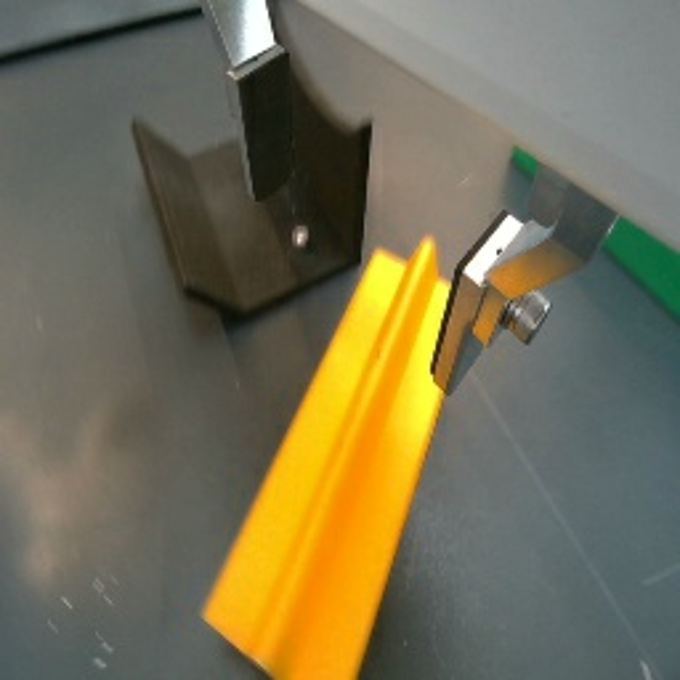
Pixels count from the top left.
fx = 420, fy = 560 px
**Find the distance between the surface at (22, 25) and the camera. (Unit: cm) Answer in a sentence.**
The camera sees the surface at (22, 25) at a depth of 35.5cm.

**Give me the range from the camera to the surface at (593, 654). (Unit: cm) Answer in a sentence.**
The distance from the camera to the surface at (593, 654) is 16.7cm.

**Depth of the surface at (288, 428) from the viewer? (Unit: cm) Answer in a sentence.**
Seen from the camera, the surface at (288, 428) lies at a depth of 21.0cm.

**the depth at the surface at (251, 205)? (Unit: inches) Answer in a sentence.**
From where the picture was taken, the surface at (251, 205) is about 10.7in away.

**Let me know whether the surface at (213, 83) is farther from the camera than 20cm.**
yes

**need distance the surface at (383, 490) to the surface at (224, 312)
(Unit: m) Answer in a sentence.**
Measured point to point, the surface at (383, 490) and the surface at (224, 312) are 0.129m apart.

